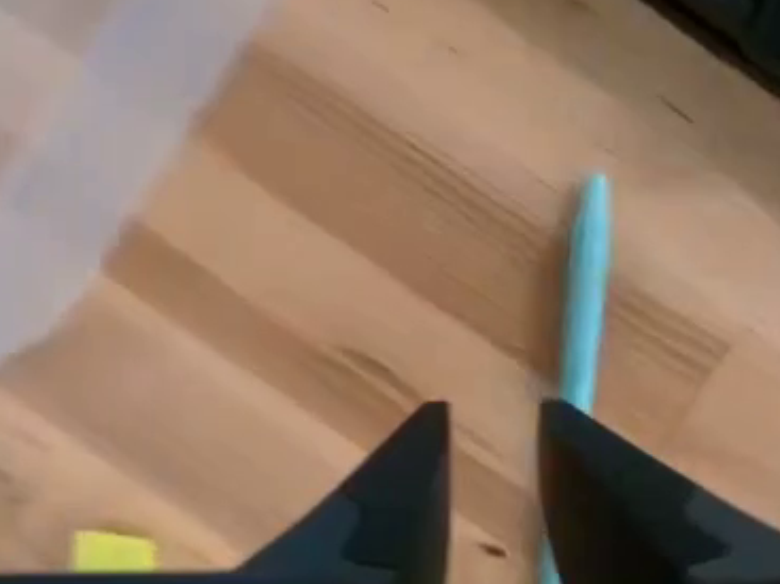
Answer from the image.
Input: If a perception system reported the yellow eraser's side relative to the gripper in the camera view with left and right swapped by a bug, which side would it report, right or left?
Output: Right
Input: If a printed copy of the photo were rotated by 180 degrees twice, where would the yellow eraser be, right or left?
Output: Left
